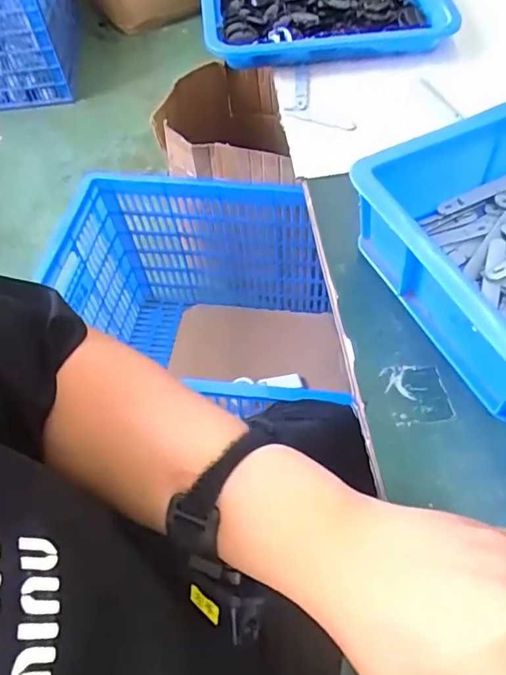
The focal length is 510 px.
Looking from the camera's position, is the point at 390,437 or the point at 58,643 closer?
the point at 58,643

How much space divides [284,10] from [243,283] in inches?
27.58

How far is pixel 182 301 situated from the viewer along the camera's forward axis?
4.590 feet

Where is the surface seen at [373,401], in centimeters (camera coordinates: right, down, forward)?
(9.4, 4.9, 38.8)

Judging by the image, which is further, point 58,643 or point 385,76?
point 385,76

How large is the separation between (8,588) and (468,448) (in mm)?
298

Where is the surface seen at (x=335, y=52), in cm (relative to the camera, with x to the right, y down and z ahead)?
(10.6, -36.2, 64.0)

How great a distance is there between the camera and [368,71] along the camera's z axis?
2.143 ft

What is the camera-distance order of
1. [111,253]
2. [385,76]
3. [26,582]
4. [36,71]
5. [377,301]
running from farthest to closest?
[36,71]
[111,253]
[385,76]
[377,301]
[26,582]

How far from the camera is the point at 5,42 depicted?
1.679 metres

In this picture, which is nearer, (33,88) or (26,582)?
(26,582)

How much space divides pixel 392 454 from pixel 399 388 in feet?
0.177

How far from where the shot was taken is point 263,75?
123.2cm

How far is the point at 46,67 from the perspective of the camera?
1846 mm

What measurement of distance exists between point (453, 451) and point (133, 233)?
3.303ft

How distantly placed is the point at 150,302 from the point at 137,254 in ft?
0.520

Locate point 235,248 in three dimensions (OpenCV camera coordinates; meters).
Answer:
(-0.039, -0.210, 1.211)

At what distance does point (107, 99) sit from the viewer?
1865 millimetres

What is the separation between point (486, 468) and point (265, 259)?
91.8cm

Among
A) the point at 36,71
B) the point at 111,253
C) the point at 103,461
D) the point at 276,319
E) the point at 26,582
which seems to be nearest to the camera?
the point at 26,582

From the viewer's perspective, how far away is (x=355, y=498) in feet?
0.885

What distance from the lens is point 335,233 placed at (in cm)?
62.1

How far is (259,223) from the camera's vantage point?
3.653 ft
